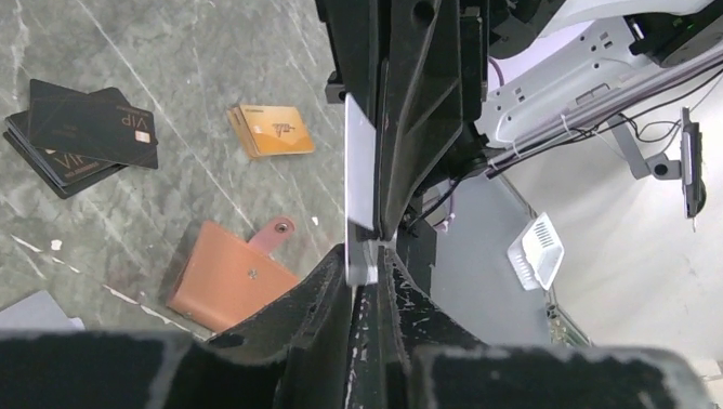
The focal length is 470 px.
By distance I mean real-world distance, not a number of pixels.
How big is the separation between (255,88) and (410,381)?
0.510 metres

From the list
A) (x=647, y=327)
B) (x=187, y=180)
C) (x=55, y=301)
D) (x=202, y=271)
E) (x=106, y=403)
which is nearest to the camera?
(x=106, y=403)

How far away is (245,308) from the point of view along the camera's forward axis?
1.192ft

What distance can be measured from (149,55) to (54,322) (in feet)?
0.810

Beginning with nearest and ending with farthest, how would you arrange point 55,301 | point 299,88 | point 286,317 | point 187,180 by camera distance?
point 286,317 < point 55,301 < point 187,180 < point 299,88

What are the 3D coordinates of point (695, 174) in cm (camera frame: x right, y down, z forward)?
(52.2, -4.6, 69.9)

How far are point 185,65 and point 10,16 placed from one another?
136 millimetres

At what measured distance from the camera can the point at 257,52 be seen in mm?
544

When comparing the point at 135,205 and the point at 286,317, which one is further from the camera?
the point at 135,205

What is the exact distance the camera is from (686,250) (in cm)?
145.4

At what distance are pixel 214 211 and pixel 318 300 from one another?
0.328 meters

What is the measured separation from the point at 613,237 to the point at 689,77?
756 millimetres

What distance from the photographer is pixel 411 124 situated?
182 mm

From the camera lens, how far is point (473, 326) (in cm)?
66.0

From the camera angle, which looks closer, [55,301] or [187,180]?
[55,301]

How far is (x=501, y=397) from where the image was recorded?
0.031 meters

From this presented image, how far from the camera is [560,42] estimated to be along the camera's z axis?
1.744ft

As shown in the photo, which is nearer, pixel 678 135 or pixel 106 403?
pixel 106 403

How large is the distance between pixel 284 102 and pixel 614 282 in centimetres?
150.7

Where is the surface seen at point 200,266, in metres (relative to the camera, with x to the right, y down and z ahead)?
(-0.118, 0.046, 0.350)

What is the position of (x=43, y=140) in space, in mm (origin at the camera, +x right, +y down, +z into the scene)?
(-209, -43, 315)

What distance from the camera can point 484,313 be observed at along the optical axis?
2.314 ft

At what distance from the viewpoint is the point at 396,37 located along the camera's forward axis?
0.167 meters
